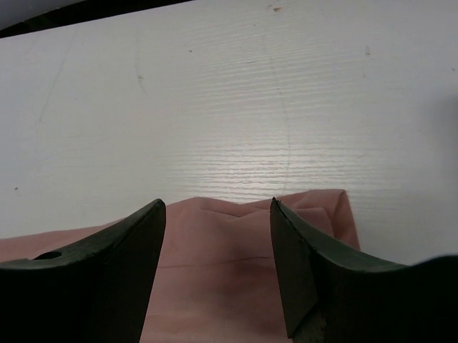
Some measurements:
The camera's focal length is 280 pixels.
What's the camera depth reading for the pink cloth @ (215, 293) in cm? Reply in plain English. The camera sees the pink cloth @ (215, 293) at a depth of 20.6 centimeters.
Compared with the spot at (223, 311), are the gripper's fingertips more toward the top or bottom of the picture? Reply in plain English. The gripper's fingertips are closer to the top edge than the spot at (223, 311).
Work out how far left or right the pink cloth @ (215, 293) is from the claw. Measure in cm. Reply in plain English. The horizontal offset in the image from the tool tip to the pink cloth @ (215, 293) is 0.4 centimeters to the left.
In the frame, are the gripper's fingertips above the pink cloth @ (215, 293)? Yes.
